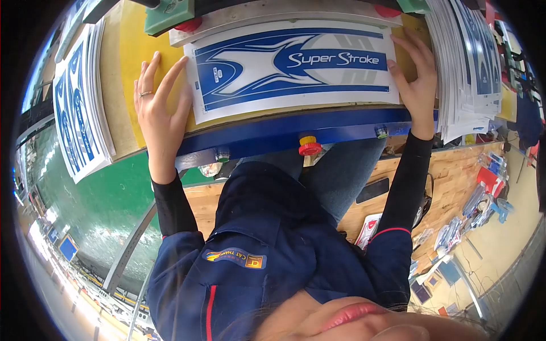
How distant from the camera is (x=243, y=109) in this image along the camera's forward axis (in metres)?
0.214

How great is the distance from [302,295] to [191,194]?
54.2 cm

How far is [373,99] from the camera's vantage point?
0.221 m

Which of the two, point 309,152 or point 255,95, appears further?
point 309,152

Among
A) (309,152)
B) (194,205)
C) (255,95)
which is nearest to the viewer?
(255,95)

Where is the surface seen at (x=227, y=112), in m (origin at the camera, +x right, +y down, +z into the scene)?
(-0.075, -0.080, 0.214)

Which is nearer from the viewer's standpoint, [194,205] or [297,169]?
[297,169]

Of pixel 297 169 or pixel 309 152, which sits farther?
pixel 297 169

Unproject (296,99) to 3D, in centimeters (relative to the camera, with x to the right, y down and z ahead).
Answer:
(1.6, -9.6, 21.4)

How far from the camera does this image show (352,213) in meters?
0.711

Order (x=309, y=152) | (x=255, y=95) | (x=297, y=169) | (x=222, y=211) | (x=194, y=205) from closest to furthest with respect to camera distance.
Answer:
(x=255, y=95) < (x=309, y=152) < (x=222, y=211) < (x=297, y=169) < (x=194, y=205)

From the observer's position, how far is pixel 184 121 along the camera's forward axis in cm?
19.9

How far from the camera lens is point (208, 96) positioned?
20.2 centimetres

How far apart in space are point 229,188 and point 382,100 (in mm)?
407

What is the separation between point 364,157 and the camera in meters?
0.458

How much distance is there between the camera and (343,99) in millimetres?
218

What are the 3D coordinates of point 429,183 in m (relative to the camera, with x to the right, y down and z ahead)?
(0.743, 0.055, 0.665)

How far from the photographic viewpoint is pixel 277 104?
0.215 metres

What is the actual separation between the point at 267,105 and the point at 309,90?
5.9 centimetres

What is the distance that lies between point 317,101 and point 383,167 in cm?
51.4

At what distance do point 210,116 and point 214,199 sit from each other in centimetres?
45.9

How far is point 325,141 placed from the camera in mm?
323

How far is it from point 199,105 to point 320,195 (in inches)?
15.48
